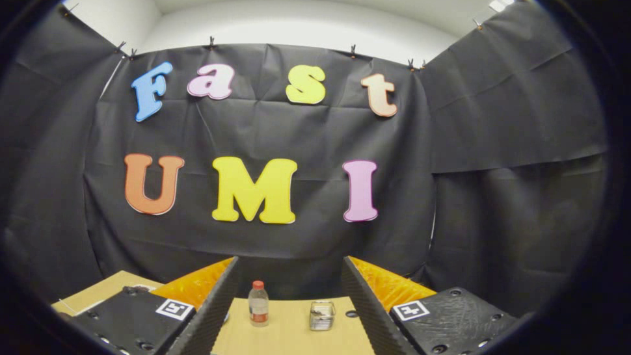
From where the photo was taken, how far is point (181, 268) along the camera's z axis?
2.358 ft

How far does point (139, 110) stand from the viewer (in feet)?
2.35

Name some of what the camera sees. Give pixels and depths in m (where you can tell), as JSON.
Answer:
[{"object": "clear plastic bottle", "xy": [258, 303]}, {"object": "wooden table", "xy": [284, 338]}, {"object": "shiny metal toaster", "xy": [322, 315], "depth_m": 0.507}]

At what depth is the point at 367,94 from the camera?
96.5 cm

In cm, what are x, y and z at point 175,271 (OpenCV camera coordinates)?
(-62.3, 51.4, 70.7)

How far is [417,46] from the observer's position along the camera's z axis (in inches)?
42.48

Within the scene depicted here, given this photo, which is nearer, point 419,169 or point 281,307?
point 281,307

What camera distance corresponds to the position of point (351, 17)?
3.329 feet

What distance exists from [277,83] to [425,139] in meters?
0.81

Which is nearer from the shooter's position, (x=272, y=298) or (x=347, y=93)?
(x=272, y=298)

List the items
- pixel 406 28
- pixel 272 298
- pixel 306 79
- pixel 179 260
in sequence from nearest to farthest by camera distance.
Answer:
pixel 179 260 → pixel 272 298 → pixel 306 79 → pixel 406 28

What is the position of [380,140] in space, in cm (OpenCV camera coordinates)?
(31.0, -19.4, 94.1)

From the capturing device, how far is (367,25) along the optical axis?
40.51 inches

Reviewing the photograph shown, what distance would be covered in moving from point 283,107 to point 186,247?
33.27 inches

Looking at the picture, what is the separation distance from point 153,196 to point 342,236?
34.53 inches

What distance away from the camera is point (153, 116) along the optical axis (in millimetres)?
743

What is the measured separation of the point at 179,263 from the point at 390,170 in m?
1.10

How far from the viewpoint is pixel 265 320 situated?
497 millimetres
